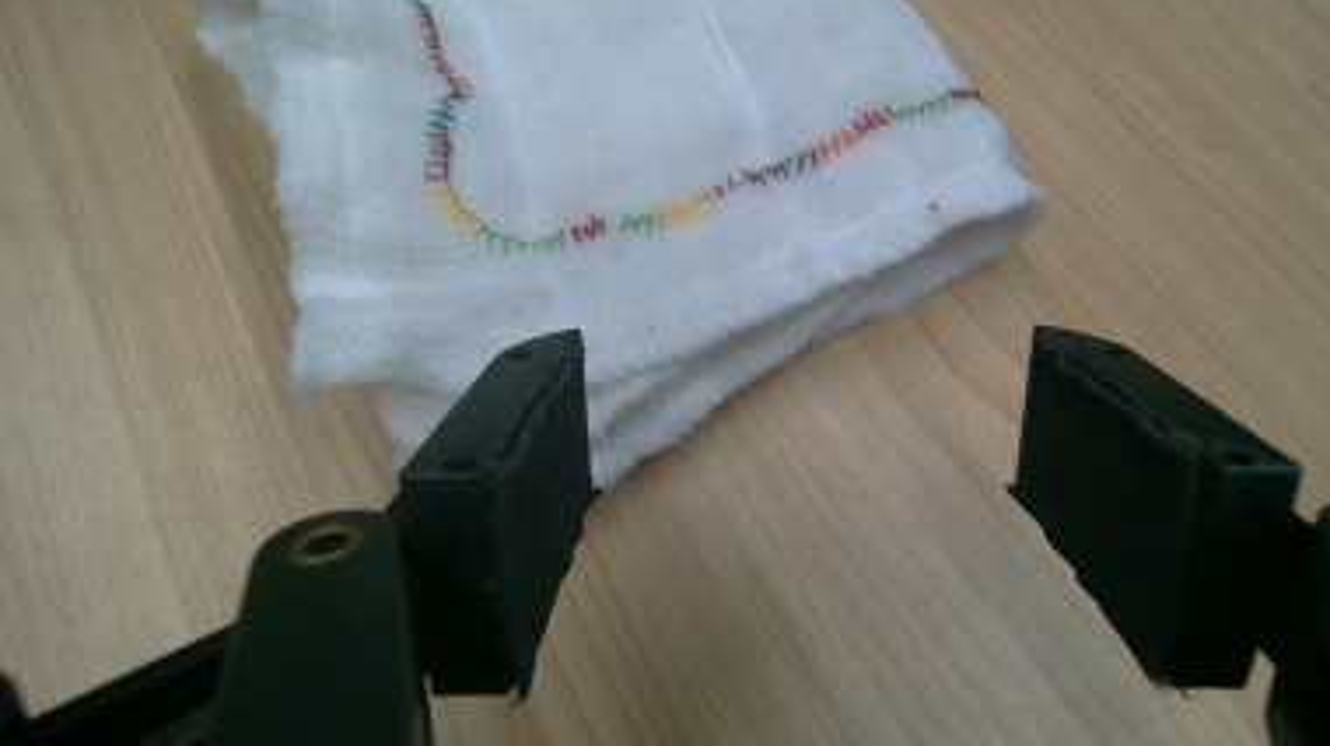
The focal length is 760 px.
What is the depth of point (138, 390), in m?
0.13
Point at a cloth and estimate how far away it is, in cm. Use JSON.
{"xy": [635, 131], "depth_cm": 15.3}
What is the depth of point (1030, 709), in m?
0.14
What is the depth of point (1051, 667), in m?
0.14
